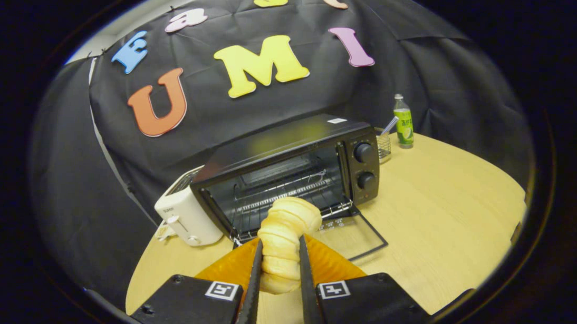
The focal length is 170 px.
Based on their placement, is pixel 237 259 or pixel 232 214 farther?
pixel 232 214

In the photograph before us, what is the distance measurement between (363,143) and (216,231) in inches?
13.66

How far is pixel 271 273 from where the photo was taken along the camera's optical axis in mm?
101

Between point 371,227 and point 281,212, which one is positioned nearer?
point 281,212

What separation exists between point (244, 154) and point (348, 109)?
56.5 centimetres

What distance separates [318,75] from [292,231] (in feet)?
2.26

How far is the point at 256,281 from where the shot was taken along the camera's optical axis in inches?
2.93

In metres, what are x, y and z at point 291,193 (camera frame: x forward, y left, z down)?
(0.385, -0.007, 0.080)

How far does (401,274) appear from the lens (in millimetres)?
154

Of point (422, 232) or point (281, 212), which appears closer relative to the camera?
point (281, 212)

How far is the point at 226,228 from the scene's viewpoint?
0.895 feet

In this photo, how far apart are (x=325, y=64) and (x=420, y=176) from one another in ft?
1.98

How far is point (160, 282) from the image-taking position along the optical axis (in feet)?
0.70

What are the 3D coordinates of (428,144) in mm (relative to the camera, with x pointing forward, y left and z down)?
(466, -499, -88)

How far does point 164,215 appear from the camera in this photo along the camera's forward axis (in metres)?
0.28

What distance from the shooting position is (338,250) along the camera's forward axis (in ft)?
0.79

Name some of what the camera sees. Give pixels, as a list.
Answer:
- black toaster oven [288,177]

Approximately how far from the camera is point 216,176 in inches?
9.39
